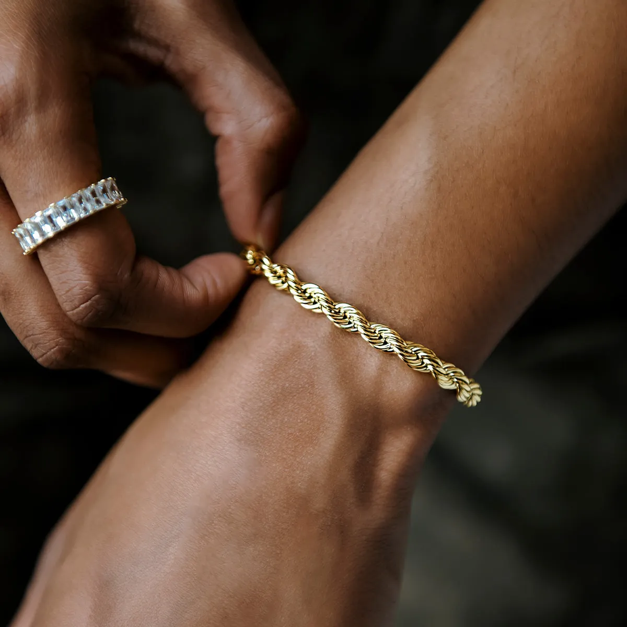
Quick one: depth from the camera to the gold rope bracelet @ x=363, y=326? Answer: I'd say 21.1 cm.
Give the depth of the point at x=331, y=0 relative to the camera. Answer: 27.2 cm.
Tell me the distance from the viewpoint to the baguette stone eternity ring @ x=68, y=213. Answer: Around 20.0 cm.
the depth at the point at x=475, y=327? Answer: 21.9 cm from the camera.
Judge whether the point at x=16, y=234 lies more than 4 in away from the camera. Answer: yes
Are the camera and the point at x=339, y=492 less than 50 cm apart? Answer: yes
